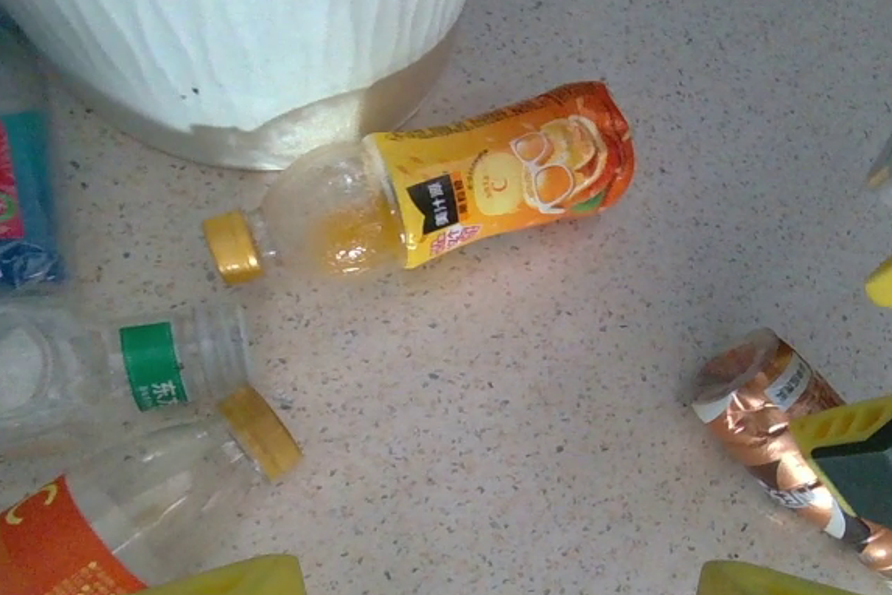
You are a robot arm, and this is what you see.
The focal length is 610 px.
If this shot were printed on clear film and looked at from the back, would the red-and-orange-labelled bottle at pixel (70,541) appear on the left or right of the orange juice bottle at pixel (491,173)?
Right
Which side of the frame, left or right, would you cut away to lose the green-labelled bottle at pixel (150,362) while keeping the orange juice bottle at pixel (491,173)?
Left
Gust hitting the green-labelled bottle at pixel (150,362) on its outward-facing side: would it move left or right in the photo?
Right
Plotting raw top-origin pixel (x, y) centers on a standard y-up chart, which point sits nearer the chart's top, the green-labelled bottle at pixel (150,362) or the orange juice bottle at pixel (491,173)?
The green-labelled bottle
